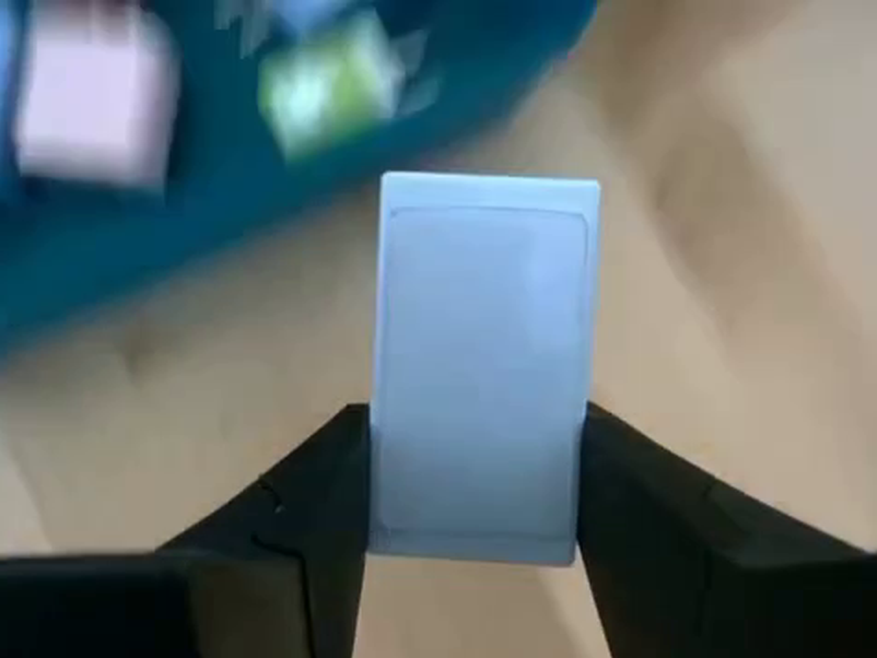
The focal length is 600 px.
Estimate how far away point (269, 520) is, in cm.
6.4
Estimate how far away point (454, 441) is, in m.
0.09
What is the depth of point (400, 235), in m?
0.09
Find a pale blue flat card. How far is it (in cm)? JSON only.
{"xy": [487, 351], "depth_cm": 9.3}
